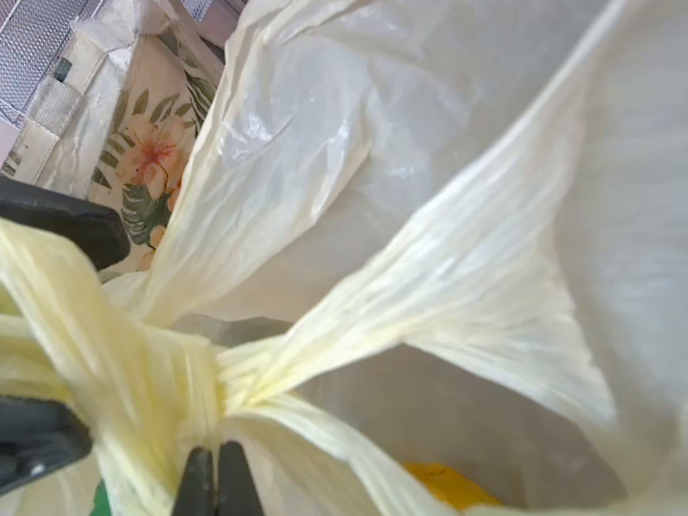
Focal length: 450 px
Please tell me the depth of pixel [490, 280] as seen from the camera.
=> approx. 86 millimeters
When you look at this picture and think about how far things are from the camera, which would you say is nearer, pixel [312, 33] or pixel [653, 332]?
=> pixel [653, 332]
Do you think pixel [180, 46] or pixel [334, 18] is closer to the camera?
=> pixel [334, 18]
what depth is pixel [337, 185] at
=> approx. 115 millimeters
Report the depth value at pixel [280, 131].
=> approx. 115 millimeters
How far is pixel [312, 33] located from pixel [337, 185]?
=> approx. 36 millimeters
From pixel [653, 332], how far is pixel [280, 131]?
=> approx. 79 millimeters
